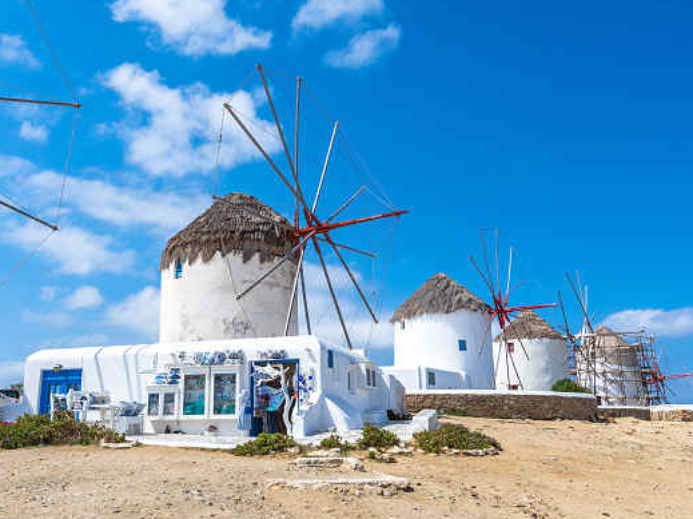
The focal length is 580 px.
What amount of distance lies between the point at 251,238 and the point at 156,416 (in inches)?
333

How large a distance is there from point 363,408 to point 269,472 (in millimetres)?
9930

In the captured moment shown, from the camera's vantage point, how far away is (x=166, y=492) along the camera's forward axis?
848 centimetres

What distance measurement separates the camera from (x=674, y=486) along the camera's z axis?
1228cm

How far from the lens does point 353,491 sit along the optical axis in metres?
9.09

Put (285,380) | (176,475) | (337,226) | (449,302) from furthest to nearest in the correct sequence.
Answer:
(449,302)
(337,226)
(285,380)
(176,475)

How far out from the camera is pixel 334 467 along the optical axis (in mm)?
10861

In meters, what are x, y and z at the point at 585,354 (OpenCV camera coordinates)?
(16.19, 6.43, 38.86)

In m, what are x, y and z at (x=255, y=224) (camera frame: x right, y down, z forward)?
(-3.63, -1.38, 23.42)

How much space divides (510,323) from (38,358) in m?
26.7

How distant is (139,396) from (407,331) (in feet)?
66.0

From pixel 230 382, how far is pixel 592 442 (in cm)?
1161

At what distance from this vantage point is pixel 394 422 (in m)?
20.4

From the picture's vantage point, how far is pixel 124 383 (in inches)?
723

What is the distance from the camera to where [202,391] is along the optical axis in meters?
16.8

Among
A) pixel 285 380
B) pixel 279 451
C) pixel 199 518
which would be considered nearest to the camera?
pixel 199 518

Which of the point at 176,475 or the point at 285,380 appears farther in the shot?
the point at 285,380

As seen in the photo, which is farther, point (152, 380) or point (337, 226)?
point (337, 226)

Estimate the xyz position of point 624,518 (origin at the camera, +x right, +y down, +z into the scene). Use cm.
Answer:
(456, 425, 939)

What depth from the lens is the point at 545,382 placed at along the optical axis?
3756 cm

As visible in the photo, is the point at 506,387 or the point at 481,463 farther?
the point at 506,387

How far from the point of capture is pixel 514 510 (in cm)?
932

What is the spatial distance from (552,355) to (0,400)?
103 feet
